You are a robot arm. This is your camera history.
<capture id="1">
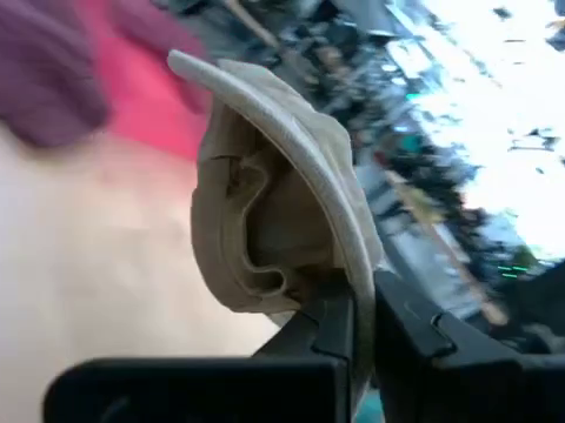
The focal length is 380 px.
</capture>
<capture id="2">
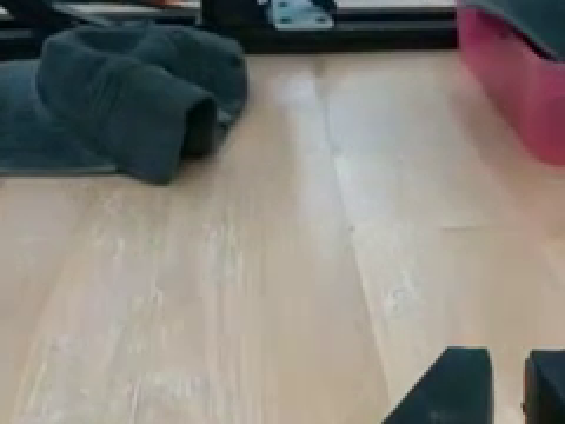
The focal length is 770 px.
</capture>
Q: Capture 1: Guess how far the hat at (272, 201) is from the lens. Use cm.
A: ~11 cm
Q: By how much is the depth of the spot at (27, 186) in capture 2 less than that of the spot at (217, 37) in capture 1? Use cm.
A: 304 cm
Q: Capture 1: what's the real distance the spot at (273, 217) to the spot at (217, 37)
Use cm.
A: ~378 cm
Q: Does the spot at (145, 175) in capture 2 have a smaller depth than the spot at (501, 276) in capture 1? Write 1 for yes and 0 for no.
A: 1
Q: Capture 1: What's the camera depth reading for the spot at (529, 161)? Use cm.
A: ~281 cm
